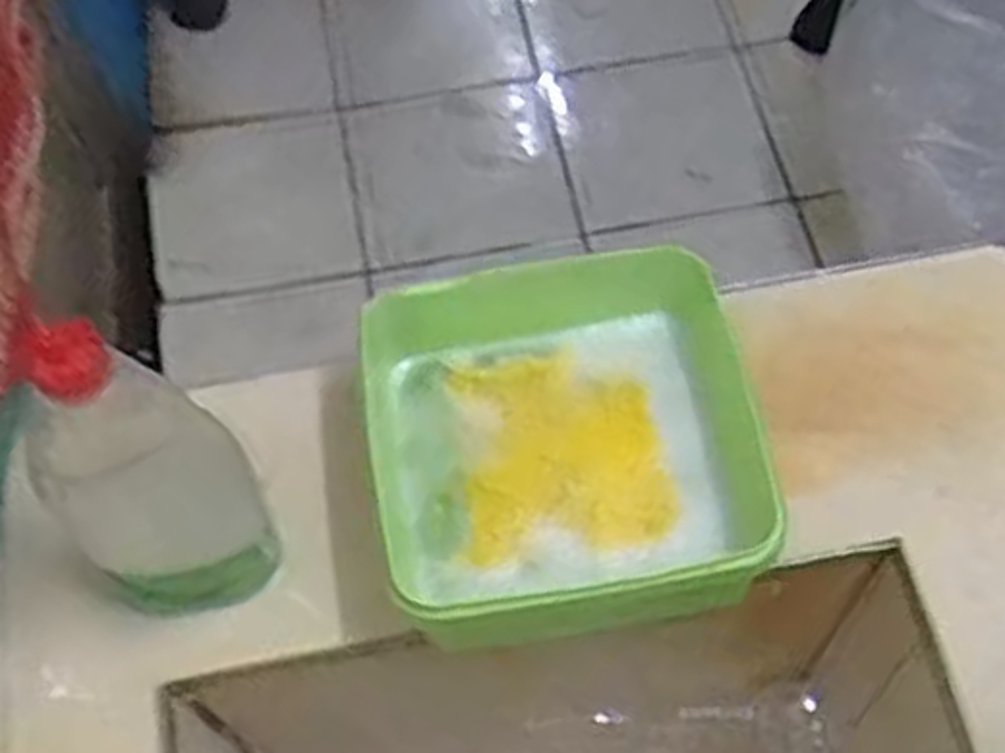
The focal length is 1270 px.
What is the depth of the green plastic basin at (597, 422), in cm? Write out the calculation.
Edges: (373, 490), (764, 422)
Physical size: about 20.6 cm
Size in pixels = sqrt((764 - 373)^2 + (490 - 422)^2) = 397 px
Distance from the camera = focal length * physical size / size in pixels = 1270 * 20.6 / 397 = 65.9 cm
